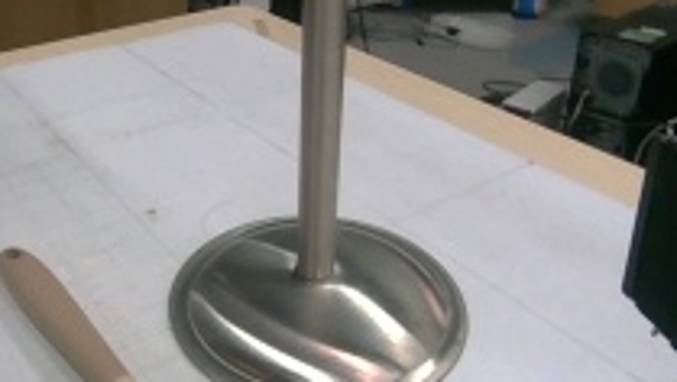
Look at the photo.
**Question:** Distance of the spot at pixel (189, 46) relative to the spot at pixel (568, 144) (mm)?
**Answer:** Best guess: 360 millimeters.

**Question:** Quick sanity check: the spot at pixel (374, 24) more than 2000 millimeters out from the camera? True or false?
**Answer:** true

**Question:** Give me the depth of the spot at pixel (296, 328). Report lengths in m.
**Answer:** The depth is 0.33 meters.

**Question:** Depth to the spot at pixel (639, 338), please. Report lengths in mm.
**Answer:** 355 millimeters or so.

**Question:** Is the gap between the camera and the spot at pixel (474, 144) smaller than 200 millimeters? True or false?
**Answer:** false

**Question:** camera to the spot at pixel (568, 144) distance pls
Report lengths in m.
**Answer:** I'd estimate 0.53 meters.

